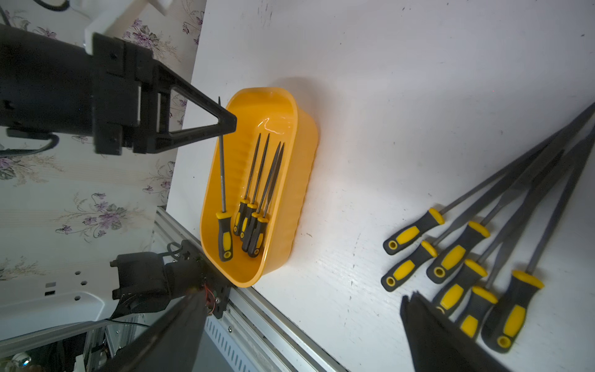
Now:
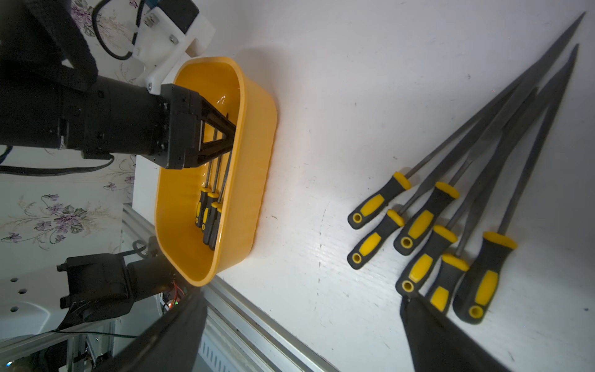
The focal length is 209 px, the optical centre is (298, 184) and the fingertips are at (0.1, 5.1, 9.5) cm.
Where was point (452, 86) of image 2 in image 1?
[486, 138]
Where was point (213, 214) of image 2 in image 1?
[253, 224]
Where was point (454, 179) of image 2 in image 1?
[485, 220]
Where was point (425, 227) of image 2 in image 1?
[457, 260]
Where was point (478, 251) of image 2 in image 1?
[507, 287]
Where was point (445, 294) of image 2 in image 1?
[474, 323]
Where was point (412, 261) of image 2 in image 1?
[444, 290]
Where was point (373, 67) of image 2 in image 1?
[413, 113]
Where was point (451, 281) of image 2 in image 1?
[480, 311]
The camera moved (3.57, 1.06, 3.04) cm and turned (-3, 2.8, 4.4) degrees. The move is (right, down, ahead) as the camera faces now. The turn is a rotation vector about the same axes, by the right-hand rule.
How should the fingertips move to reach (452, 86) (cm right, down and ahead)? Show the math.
In image 1: (486, 138)
Lens distortion: small, but non-square pixels can throw off triangulation
Estimated depth ≈ 16.2 cm
Right of the camera ≈ 12.0 cm
Down from the camera ≈ -7.2 cm
From the fingertips = (right, down, depth) − fingertips = (12.0, -7.2, 16.2) − (0.1, 5.1, 9.5) = (11.9, -12.3, 6.7) cm
Is that point where the fingertips would close? no
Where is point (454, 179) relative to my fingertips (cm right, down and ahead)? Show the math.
In image 1: (485, 220)
Lens distortion: small, but non-square pixels can throw off triangulation
Estimated depth ≈ 15.7 cm
Right of the camera = (x − centre x) × depth ÷ focal length = (454 − 298) × 15.7 ÷ 209 = 11.7 cm
Down from the camera = (y − centre y) × depth ÷ focal length = (179 − 184) × 15.7 ÷ 209 = -0.4 cm
From the fingertips = (right, down, depth) − fingertips = (11.7, -0.4, 15.7) − (0.1, 5.1, 9.5) = (11.6, -5.5, 6.2) cm
Is that point where the fingertips would close? no
